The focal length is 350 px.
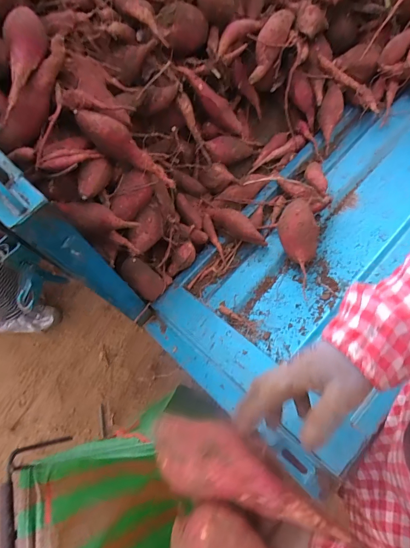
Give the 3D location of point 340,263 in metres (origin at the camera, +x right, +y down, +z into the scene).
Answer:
(0.240, -0.018, 0.611)

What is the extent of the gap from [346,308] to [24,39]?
560mm

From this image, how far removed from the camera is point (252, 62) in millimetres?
732

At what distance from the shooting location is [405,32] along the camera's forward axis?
0.687 meters

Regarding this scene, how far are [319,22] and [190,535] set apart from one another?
92.2cm

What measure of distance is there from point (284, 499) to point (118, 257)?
1.431 ft

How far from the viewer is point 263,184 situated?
725 mm

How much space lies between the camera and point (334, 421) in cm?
29.4

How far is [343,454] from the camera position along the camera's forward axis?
0.430m

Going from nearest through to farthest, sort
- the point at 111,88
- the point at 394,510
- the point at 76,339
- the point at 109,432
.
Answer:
the point at 394,510 → the point at 111,88 → the point at 109,432 → the point at 76,339

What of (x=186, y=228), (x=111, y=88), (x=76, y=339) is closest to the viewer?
(x=111, y=88)

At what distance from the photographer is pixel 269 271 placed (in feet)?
2.113

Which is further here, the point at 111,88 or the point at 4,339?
the point at 4,339

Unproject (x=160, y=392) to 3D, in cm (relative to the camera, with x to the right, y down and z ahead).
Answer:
(-15.9, 42.5, 124.4)

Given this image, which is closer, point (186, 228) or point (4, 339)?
point (186, 228)

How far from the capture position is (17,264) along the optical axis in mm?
448

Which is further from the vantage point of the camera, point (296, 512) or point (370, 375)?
point (296, 512)

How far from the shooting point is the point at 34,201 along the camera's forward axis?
12.10 inches

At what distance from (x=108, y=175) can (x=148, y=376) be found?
34.29 inches

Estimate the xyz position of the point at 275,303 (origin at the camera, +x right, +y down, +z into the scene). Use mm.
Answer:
(125, 52, 610)

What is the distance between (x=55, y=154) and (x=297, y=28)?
23.18 inches

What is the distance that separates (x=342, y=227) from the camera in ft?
2.142

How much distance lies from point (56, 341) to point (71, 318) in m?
0.100
